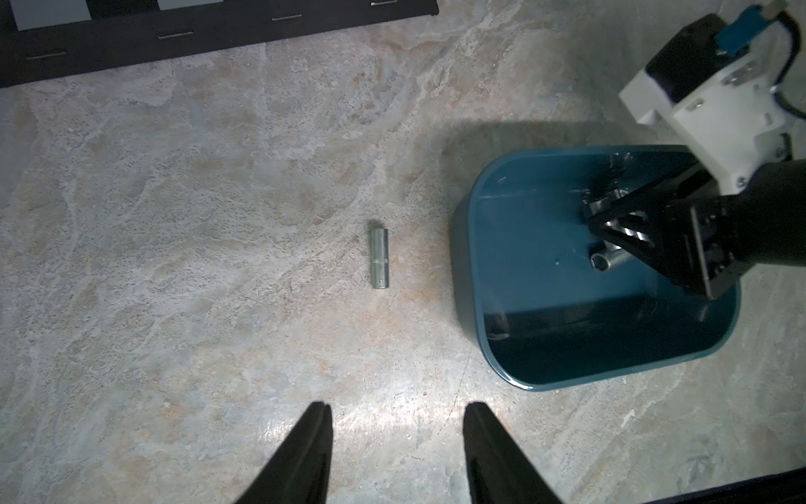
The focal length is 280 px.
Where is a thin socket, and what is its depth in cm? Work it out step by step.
Location: (379, 235)
Edges: (378, 228), (380, 288)
Span in pixels = sqrt((380 - 378)^2 + (288 - 228)^2) = 60 px
Actual span ≈ 4.7 cm
Depth = focal length * actual span / span in pixels = 280 * 4.7 / 60 = 21.9 cm
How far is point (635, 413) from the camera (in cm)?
29.2
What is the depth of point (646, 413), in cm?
29.5
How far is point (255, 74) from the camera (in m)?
0.23
